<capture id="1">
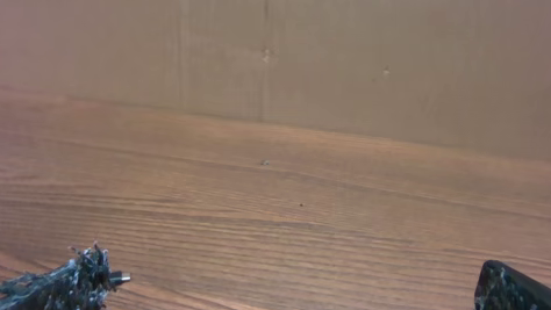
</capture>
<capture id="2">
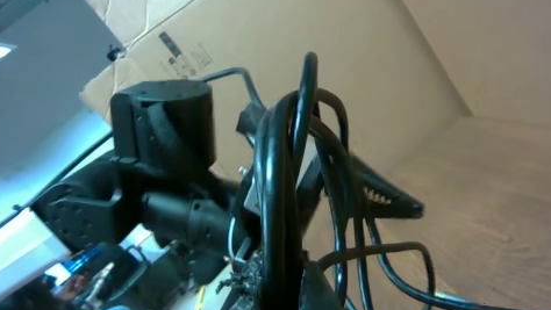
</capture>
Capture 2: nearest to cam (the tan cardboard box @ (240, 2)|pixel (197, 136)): Pixel (197, 136).
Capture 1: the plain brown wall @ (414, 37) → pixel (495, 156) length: 227 mm.
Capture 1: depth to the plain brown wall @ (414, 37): 547 mm.
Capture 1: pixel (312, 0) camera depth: 561 mm.
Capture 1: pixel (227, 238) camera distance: 386 mm.
